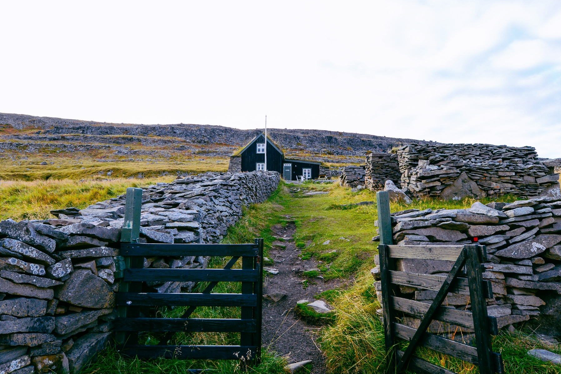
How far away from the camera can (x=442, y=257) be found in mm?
3387

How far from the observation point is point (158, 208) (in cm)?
672

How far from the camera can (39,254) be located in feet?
10.5

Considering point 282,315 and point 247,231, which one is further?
point 247,231

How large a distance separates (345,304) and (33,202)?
33.1 ft

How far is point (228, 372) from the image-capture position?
11.8 ft

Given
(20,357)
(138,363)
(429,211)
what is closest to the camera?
(20,357)

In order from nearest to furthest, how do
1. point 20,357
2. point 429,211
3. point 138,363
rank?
point 20,357, point 138,363, point 429,211

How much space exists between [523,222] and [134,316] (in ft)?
19.0

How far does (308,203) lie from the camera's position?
1722cm

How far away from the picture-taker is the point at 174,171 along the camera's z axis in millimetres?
36493

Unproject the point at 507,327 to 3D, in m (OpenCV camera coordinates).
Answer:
(3.39, 2.11, 4.36)

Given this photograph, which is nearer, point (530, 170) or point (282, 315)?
point (282, 315)

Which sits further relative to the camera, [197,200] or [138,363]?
[197,200]

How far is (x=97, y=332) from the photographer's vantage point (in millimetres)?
3746

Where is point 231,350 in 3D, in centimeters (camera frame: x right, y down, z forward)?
(-61, 205, 376)

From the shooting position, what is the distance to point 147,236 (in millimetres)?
4454

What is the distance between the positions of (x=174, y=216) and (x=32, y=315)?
2883 mm

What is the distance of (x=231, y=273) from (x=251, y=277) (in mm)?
264

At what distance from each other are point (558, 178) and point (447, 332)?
1057 centimetres

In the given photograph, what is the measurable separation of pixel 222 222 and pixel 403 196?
6.51 m

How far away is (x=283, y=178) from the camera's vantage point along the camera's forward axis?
36029mm

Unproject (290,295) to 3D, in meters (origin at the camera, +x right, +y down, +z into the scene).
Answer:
(0.22, 2.27, 6.24)
